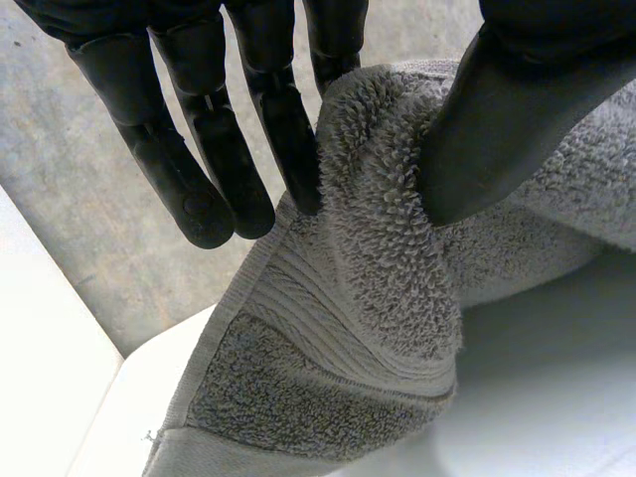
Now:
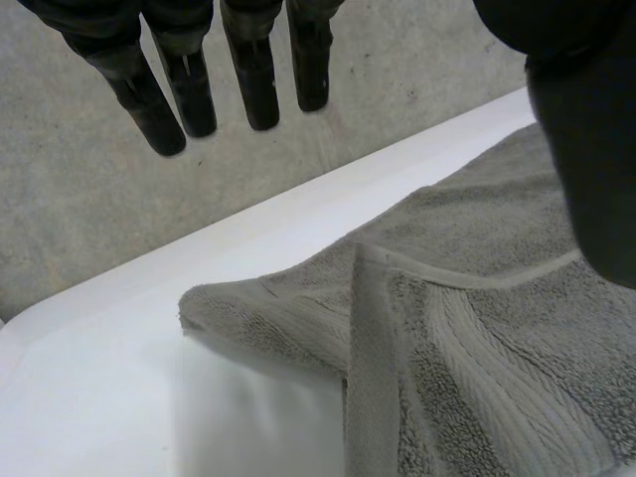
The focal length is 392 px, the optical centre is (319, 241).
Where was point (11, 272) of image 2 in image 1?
[128, 313]
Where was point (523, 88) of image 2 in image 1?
hidden
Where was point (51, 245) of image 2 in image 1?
[159, 287]
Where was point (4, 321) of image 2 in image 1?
[124, 357]
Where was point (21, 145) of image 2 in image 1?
[134, 201]
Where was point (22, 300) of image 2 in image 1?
[137, 337]
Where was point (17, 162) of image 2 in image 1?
[131, 216]
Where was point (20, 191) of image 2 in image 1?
[134, 241]
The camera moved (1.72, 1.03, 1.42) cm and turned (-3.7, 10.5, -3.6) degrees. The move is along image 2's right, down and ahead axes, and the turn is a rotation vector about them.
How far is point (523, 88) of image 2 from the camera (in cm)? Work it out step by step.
In image 1: hidden, so can't triangulate
Depth ≈ 84.6 cm
